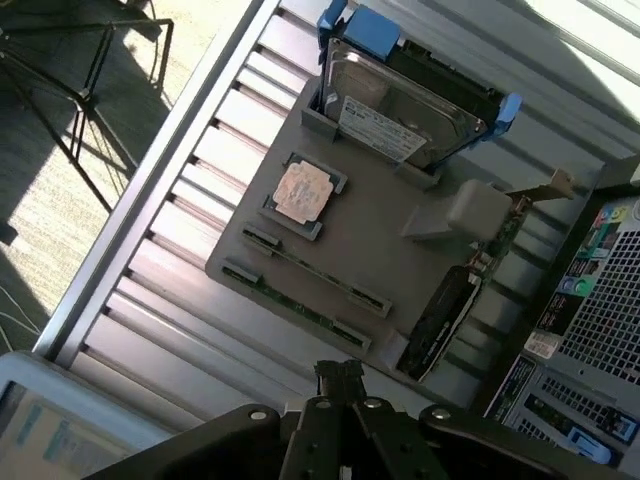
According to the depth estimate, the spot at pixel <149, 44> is 118.0 cm from the camera.
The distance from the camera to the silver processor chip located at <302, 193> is 34.2 cm.
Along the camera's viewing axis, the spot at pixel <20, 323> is 117.5 cm out.
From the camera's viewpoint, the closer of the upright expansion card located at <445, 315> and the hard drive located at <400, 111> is the hard drive.
